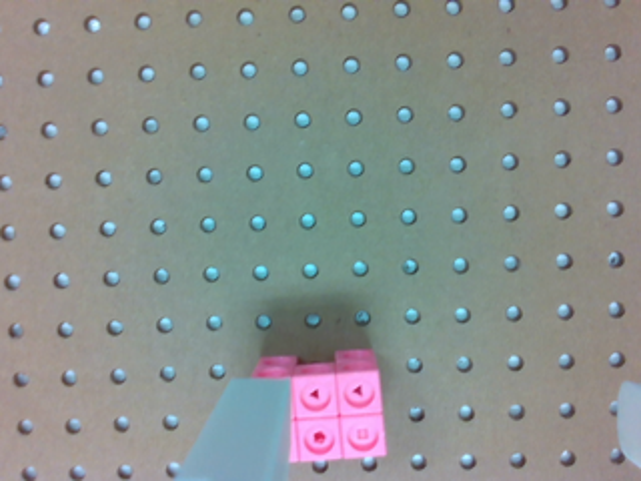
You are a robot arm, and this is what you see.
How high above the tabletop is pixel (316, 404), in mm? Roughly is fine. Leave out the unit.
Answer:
38
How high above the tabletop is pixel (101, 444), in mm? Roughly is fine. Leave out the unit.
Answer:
0
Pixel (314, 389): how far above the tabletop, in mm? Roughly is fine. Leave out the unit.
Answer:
37
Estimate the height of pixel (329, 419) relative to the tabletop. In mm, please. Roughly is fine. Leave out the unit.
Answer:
39
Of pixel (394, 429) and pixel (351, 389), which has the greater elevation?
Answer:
pixel (351, 389)
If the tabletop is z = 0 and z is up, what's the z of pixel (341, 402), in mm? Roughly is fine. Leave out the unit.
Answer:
38
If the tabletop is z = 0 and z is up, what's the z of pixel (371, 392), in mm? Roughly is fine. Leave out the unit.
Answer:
38
